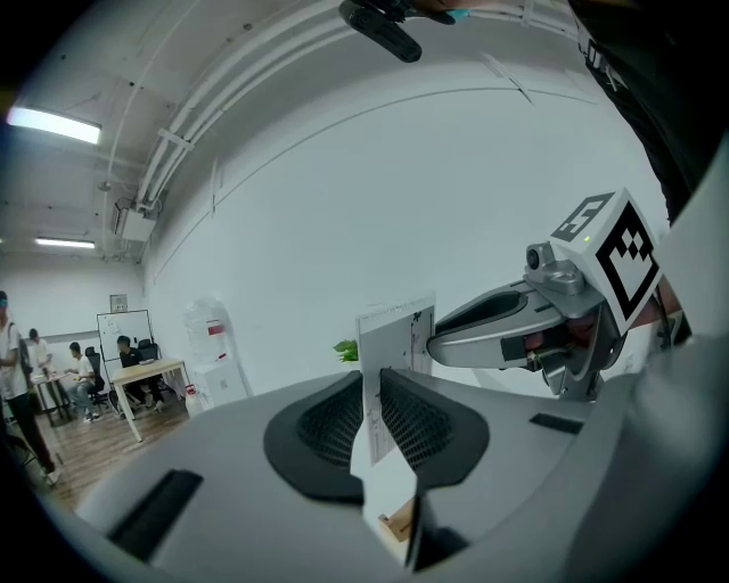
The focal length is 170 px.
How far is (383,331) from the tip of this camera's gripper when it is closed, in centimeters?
2.5

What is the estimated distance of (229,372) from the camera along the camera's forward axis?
0.897m

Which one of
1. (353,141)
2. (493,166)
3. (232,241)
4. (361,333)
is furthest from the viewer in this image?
(232,241)

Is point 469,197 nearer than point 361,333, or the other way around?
point 361,333

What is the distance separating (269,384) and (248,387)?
0.808 ft

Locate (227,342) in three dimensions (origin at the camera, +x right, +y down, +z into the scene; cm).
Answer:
(-97.3, 37.0, 98.9)

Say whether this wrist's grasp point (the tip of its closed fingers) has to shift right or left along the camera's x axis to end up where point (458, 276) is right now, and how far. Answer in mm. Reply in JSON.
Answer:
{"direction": "right", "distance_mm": 354}

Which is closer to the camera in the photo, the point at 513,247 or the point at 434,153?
the point at 513,247

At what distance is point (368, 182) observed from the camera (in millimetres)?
712

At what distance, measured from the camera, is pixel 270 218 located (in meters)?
0.870

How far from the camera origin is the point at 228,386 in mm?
859

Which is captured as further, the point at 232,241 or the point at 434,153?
the point at 232,241

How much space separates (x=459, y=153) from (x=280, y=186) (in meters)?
0.946

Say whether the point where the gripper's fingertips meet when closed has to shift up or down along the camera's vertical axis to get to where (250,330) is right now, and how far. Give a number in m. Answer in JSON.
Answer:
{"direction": "down", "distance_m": 0.204}

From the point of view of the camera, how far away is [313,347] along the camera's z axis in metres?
0.811

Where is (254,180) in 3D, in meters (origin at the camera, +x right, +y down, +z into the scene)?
(-0.741, -0.727, 0.915)

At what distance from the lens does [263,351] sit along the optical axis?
0.912m

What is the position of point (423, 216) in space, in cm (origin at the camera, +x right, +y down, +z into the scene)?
(23.3, -29.8, 65.7)

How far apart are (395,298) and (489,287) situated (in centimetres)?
37.9

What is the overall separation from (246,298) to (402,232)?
0.968 metres

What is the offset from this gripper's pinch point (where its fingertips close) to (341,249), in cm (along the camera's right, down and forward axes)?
(-12.0, -23.2, 64.6)

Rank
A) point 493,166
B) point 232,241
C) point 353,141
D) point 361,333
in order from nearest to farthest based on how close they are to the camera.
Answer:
point 361,333 → point 493,166 → point 353,141 → point 232,241

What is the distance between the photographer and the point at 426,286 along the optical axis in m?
0.664

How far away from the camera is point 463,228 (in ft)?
2.021

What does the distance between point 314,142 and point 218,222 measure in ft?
3.063

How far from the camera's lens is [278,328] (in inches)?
34.28

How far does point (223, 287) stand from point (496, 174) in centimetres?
169.4
